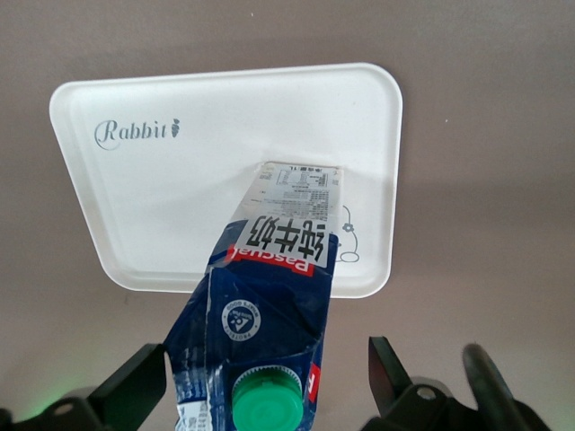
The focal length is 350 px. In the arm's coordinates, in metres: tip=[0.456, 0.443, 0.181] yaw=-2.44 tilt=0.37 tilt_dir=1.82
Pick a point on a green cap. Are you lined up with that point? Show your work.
Green cap: at (261, 406)
Where the gripper would land: (307, 198)
Error right in the picture ≈ 0.007 m, ignoring height (the point only appears left of the landing spot because of the viewpoint)
Error up in the picture ≈ 0.013 m, ignoring height (the point only appears below the landing spot because of the viewpoint)
Picture right, in the arm's axes = (cos(yaw), sin(yaw)) = (cos(-2.44), sin(-2.44)) = (-0.764, -0.645)
Picture up, in the arm's axes = (-sin(yaw), cos(yaw)) = (0.645, -0.764)
Move = error right × picture right + error up × picture up = 0.007 × (-0.764, -0.645) + 0.013 × (0.645, -0.764) = (0.003, -0.014) m
New position = tip + move = (0.456, 0.443) + (0.003, -0.014) = (0.459, 0.429) m
Distance to move = √(0.003² + (-0.014)²) = 0.014 m
Lined up (within 0.02 m)? 0.014 < 0.02, so yes
